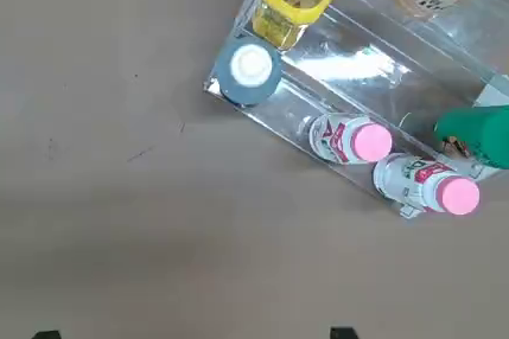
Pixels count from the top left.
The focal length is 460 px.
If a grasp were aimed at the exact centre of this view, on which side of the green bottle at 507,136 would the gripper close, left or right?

left

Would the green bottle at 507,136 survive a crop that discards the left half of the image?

yes

